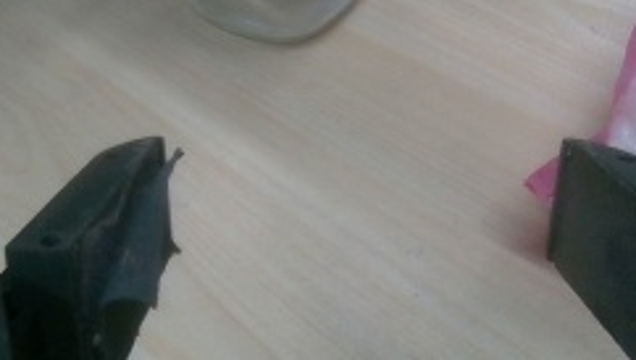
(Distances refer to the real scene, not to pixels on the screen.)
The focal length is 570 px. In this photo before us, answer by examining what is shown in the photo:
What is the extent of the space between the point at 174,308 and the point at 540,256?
107mm

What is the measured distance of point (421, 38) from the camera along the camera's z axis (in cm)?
22.8

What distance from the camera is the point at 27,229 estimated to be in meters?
0.070

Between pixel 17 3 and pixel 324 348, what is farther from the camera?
pixel 17 3

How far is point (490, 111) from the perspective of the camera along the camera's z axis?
20.3 cm

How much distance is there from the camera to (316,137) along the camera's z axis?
0.203m

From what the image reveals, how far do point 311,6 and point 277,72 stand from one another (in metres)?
0.037

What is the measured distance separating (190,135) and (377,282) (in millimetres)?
88

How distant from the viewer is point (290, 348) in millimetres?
160

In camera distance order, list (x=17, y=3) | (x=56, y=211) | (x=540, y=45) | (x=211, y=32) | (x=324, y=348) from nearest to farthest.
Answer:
(x=56, y=211), (x=324, y=348), (x=540, y=45), (x=211, y=32), (x=17, y=3)

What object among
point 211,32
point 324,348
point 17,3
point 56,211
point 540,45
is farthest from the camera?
point 17,3

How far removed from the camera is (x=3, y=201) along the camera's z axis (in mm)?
197

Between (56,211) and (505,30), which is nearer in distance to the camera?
(56,211)

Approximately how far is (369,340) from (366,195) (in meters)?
0.047

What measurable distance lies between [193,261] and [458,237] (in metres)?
0.081

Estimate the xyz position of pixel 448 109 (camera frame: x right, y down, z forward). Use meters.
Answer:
(0.047, -0.026, 0.205)

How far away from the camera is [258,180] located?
194mm

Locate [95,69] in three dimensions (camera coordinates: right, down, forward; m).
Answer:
(-0.093, -0.046, 0.234)

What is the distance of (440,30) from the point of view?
0.230 m

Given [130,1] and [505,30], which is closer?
[505,30]

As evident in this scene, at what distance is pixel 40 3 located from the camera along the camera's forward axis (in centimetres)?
26.6

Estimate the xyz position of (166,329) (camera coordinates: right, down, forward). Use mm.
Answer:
(-43, 42, 166)

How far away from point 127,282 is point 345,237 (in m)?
0.103
